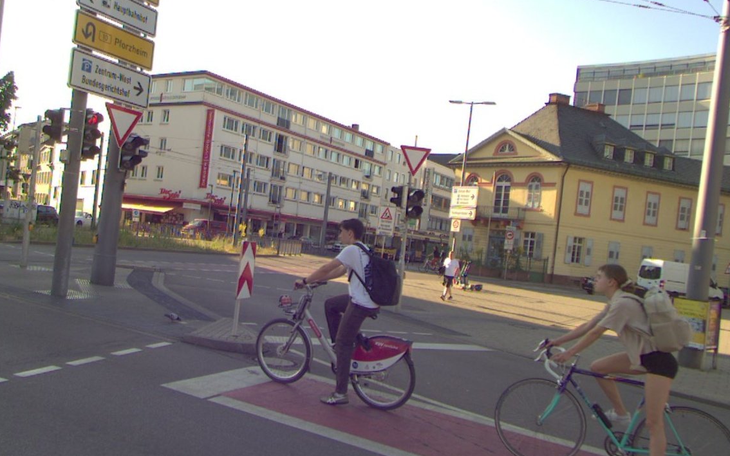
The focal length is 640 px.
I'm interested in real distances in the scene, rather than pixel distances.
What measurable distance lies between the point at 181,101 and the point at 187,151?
5.10 m

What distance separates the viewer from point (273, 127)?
70.7 meters

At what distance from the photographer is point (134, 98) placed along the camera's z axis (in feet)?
36.9

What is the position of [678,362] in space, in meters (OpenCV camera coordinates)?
(2.22, 0.94, 4.97)

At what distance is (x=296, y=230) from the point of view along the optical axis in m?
76.7

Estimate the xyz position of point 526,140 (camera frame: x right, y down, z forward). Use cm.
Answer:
(1237, -660, 5240)

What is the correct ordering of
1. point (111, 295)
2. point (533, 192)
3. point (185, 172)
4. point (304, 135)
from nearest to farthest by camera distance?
point (111, 295) → point (533, 192) → point (185, 172) → point (304, 135)

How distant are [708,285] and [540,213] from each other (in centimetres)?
3858

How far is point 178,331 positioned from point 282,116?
6600 centimetres

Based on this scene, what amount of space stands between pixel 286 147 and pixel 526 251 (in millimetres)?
32232

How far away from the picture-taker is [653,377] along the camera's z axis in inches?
197

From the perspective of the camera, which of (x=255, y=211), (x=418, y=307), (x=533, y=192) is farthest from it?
(x=255, y=211)

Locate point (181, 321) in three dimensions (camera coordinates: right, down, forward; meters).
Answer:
(-2.89, 1.42, 9.72)

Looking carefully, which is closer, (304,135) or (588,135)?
(588,135)

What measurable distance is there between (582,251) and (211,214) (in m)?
34.1

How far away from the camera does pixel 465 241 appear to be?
55555 millimetres

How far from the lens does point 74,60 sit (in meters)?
10.0

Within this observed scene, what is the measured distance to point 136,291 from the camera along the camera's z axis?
42.2ft

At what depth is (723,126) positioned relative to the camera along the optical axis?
519 inches

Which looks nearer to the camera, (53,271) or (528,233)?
(53,271)

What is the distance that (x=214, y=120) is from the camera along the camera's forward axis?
60666 millimetres

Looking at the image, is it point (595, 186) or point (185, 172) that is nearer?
point (595, 186)

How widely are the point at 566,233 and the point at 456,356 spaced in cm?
4224
